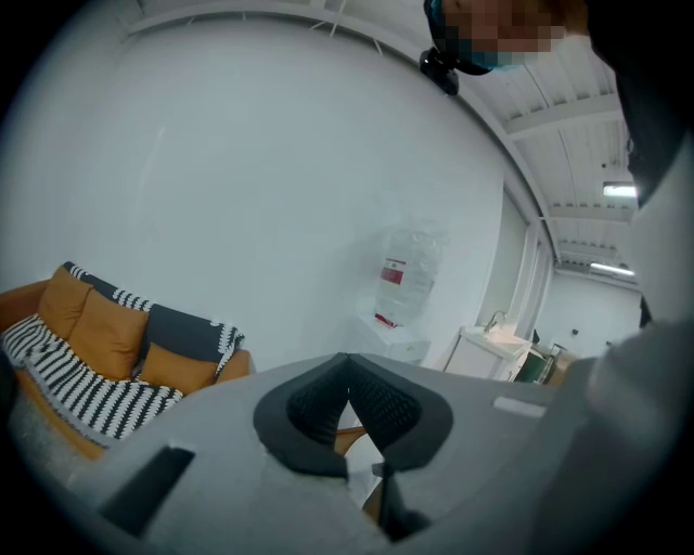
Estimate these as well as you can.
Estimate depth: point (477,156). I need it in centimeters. About 103.9 cm.
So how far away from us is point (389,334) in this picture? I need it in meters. Around 0.685 m.
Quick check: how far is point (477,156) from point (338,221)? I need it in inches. Around 57.9 in, point to point.
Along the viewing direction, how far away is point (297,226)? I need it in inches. It's roughly 28.3 in from the lens.
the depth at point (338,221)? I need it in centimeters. Depth: 77.3 cm.
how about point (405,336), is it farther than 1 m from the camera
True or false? false
